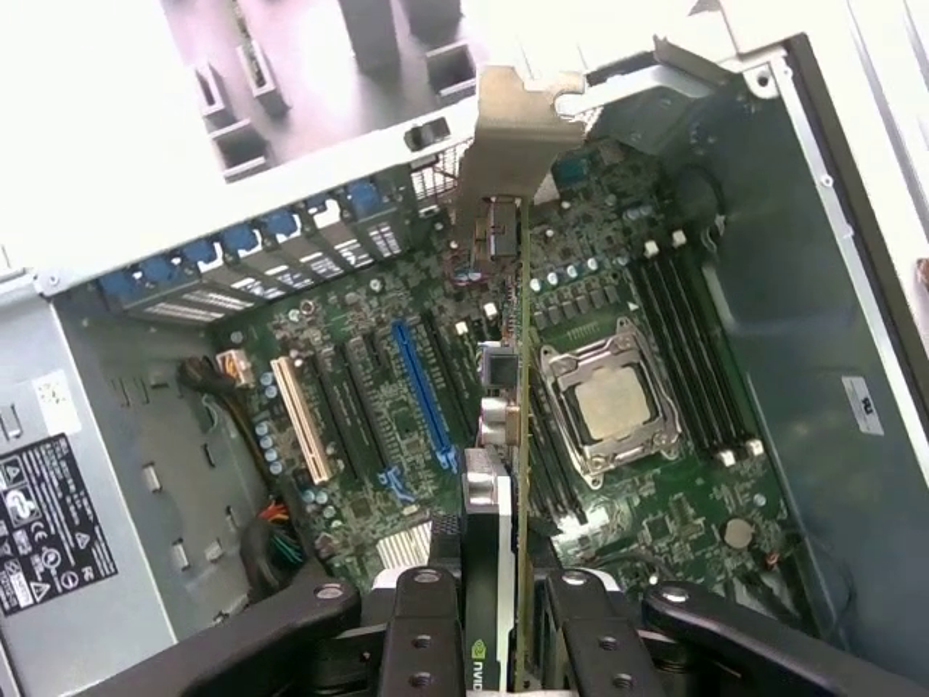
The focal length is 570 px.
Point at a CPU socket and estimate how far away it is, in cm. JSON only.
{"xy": [614, 413], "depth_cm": 38.1}
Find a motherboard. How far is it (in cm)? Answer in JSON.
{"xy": [359, 376], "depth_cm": 38.6}
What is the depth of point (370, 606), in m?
0.102
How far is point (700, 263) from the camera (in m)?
0.390
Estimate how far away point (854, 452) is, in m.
0.295
